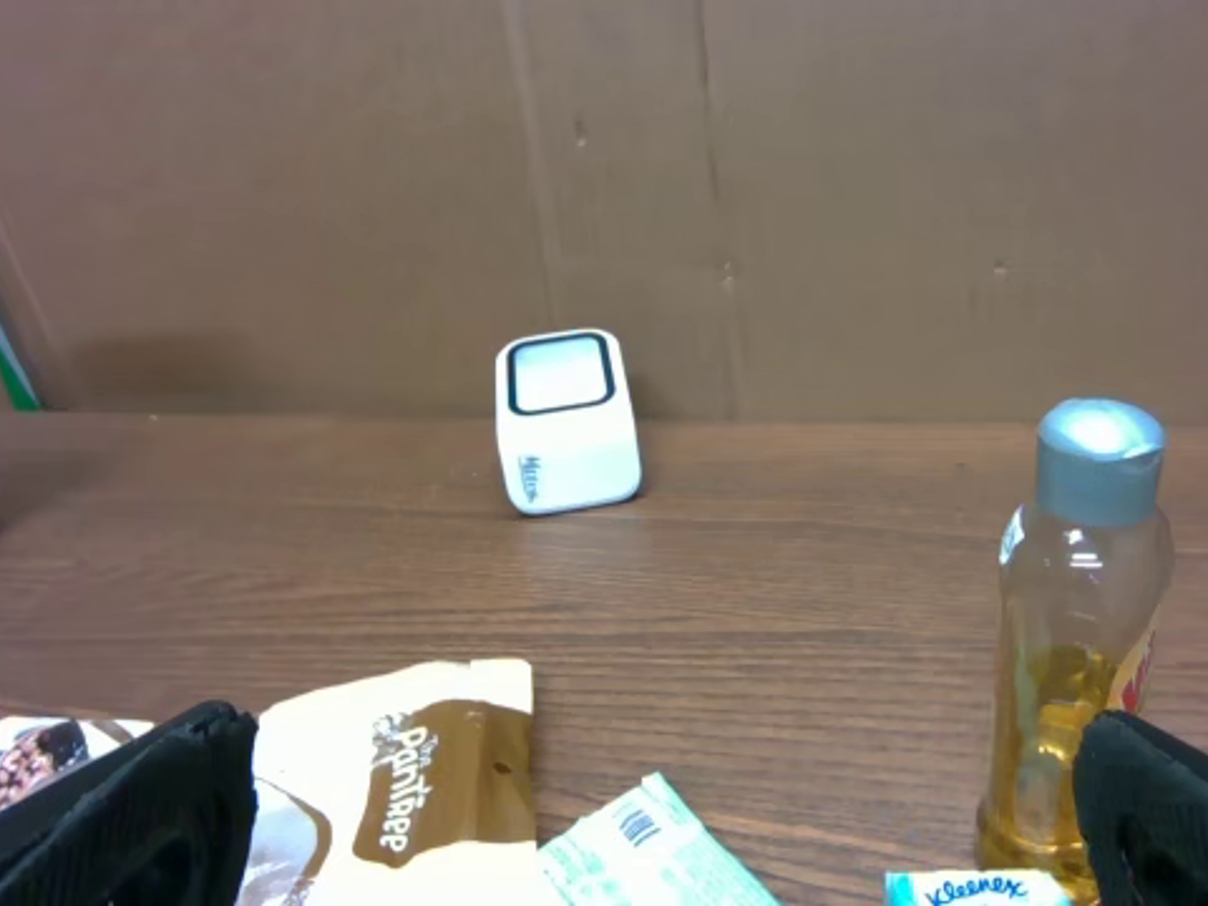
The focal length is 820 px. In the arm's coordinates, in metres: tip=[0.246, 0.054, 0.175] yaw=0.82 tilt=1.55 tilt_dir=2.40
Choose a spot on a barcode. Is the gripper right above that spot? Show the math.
Barcode: pixel (637, 829)
Where the gripper would land: below the picture
Gap right in the picture ≈ -0.035 m
Gap up in the picture ≈ 0.130 m
Picture right, in the arm's axes = (cos(yaw), sin(yaw)) = (cos(0.82), sin(0.82)) = (0.682, 0.731)
Picture up, in the arm's axes = (-sin(yaw), cos(yaw)) = (-0.731, 0.682)
Move = gap right * picture right + gap up * picture up = -0.035 * (0.682, 0.731) + 0.130 * (-0.731, 0.682) = (-0.119, 0.063) m
Goal = tip + move = (0.246, 0.054) + (-0.119, 0.063) = (0.127, 0.117) m
Length of the move = sqrt((-0.119)^2 + 0.063^2) = 0.135 m
Lined up (within 0.02 m)? 0.135 >= 0.02, so no
